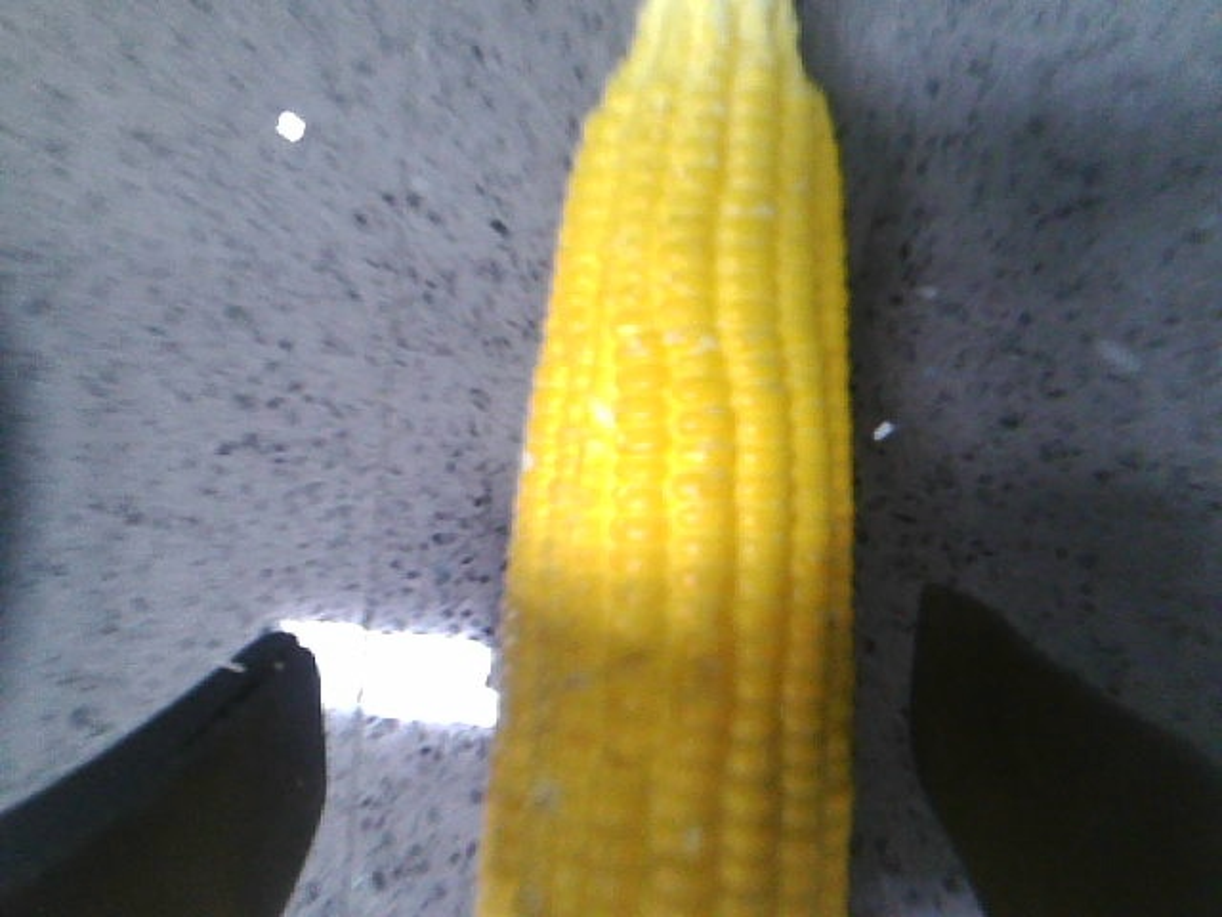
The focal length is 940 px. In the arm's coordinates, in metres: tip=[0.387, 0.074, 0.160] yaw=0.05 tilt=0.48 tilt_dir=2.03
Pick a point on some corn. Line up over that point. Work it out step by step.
Corn: pixel (676, 514)
Spot straight below the gripper: (629, 694)
Gap right in the image ≈ 0.007 m
Gap up in the image ≈ 0.023 m
Image right, in the arm's axes = (cos(yaw), sin(yaw)) = (cos(0.05), sin(0.05)) = (0.999, 0.050)
Image up, in the arm's axes = (-sin(yaw), cos(yaw)) = (-0.050, 0.999)
Move = gap right × image right + gap up × image up = 0.007 × (0.999, 0.050) + 0.023 × (-0.050, 0.999) = (0.006, 0.023) m
Goal = tip + move = (0.387, 0.074) + (0.006, 0.023) = (0.393, 0.097) m
Length of the move = √(0.006² + 0.023²) = 0.024 m
Lined up before moving (within 0.02 m)? 0.024 ≥ 0.02, so no
